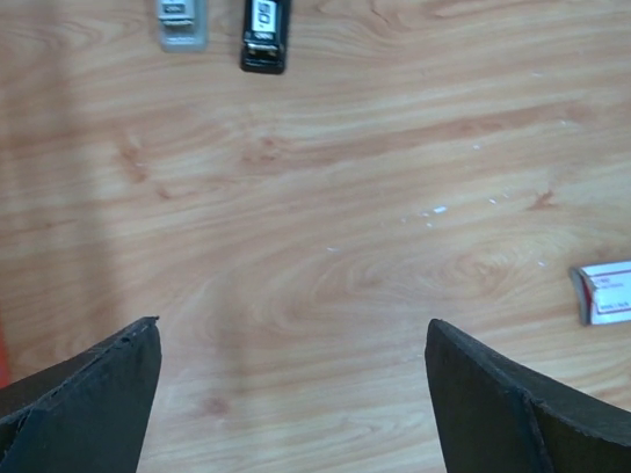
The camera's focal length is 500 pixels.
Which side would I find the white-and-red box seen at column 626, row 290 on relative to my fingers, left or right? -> right
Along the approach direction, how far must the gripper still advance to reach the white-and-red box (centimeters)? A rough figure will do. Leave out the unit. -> 12
